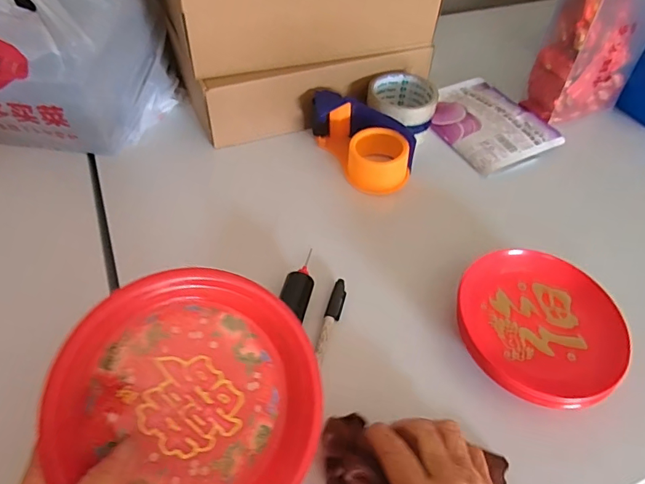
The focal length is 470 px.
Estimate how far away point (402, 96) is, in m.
0.595
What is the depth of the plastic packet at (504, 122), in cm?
65.4
